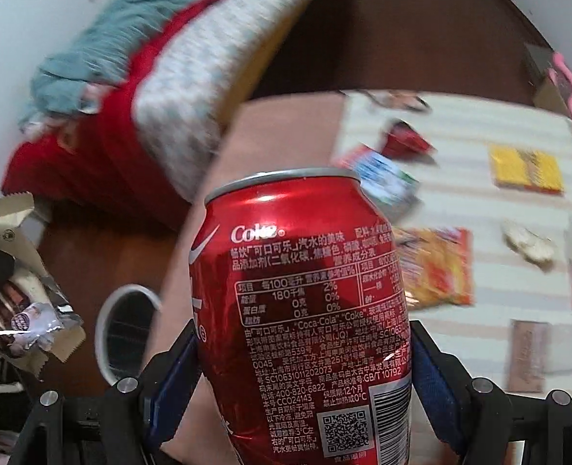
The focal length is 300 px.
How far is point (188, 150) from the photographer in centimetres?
57.4

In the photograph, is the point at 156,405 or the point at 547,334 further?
the point at 547,334

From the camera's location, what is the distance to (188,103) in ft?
1.72

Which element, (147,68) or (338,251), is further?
(147,68)

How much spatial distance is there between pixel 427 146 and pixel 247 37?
0.52 metres

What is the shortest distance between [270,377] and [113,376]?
25.62 inches

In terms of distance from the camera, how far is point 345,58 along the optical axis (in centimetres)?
117.8

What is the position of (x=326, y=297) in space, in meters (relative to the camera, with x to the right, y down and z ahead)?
(0.010, 0.017, 0.076)

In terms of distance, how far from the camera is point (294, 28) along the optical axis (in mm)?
1476

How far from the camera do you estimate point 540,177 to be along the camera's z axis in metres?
0.26

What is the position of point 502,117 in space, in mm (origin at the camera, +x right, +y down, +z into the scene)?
(301, -168, 319)

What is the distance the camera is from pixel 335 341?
0.07 metres

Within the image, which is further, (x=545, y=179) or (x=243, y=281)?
(x=545, y=179)

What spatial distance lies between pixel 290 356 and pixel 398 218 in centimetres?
26.9

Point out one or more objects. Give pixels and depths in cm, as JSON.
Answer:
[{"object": "striped cloth", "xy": [477, 143], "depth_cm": 31.6}, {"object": "yellow packet", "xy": [528, 169], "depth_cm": 26.4}, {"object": "orange packet", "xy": [438, 264], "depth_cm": 26.2}, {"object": "red can", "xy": [307, 332], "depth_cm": 7.4}, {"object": "white bin", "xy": [125, 332], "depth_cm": 65.5}]

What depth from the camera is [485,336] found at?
223 millimetres

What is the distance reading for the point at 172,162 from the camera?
24.85 inches

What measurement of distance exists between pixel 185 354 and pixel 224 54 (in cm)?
63.7
